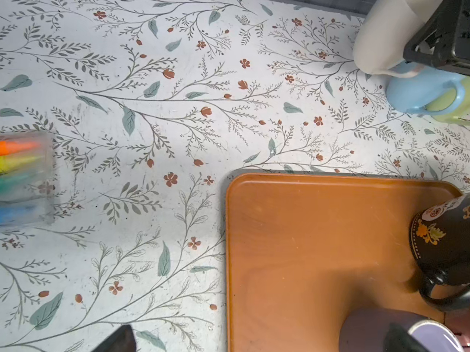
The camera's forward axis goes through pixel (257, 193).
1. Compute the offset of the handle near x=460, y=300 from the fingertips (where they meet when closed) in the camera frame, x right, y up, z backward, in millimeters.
[215, -52, -172]
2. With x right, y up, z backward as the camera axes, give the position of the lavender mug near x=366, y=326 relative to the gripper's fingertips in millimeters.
[115, -78, -170]
